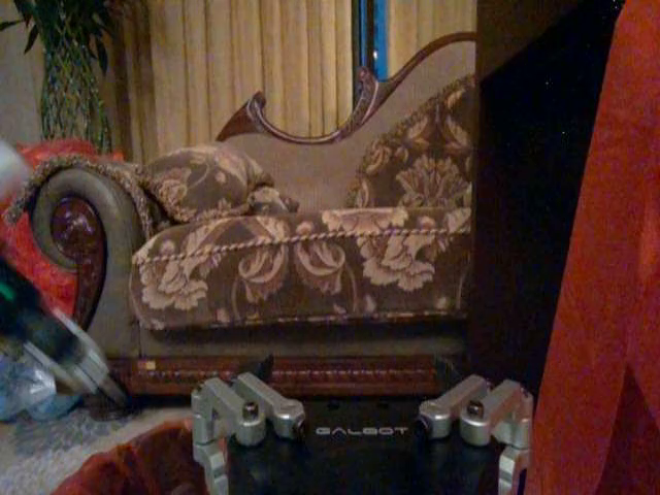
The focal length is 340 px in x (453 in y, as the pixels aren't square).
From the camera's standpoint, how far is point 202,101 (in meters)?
2.372

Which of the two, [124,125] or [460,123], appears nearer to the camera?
[460,123]

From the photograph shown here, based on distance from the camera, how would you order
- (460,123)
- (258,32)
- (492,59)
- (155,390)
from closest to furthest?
(492,59), (155,390), (460,123), (258,32)

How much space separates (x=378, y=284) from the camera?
871 millimetres

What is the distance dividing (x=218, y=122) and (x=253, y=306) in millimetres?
1817

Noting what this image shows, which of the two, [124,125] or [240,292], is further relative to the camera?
[124,125]

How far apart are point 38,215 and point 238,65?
163.5cm

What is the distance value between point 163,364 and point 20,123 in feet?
6.483

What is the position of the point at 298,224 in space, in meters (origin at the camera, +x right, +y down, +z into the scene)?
(-0.092, -0.061, 0.909)

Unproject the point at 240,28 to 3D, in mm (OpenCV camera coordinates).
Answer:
(-627, -1157, 2276)

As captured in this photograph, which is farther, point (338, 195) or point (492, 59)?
point (338, 195)

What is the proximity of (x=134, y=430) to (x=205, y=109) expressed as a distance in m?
1.838

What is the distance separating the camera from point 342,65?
2271mm

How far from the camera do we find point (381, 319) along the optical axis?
877mm

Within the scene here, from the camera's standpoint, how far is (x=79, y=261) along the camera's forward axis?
981 mm

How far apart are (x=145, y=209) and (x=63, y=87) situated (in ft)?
4.599

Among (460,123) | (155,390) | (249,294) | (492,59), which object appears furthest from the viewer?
(460,123)

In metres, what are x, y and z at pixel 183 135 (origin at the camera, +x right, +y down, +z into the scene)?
(-1.091, -0.649, 2.436)

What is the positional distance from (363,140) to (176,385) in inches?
49.06

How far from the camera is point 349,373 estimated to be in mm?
982

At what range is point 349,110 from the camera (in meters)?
2.309

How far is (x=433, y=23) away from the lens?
7.376 ft

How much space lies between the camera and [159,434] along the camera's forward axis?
52.3 cm
